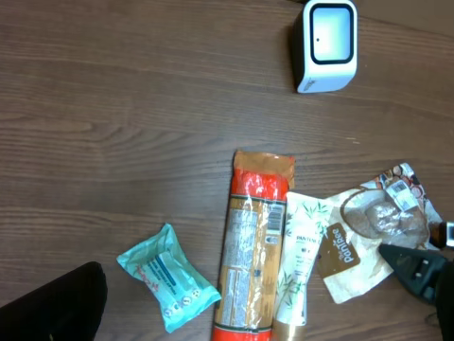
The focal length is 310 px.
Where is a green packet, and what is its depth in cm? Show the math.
Location: (155, 263)
Edge pixels: (143, 241), (195, 315)
Apparent size = sqrt((195 - 143)**2 + (315 - 241)**2) = 90 px
Actual size ~ 12.5 cm
Distance from the camera = focal length * actual size / apparent size = 310 * 12.5 / 90 = 43.1 cm
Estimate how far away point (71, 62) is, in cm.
44.0
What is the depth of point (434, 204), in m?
0.564
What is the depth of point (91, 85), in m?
0.443
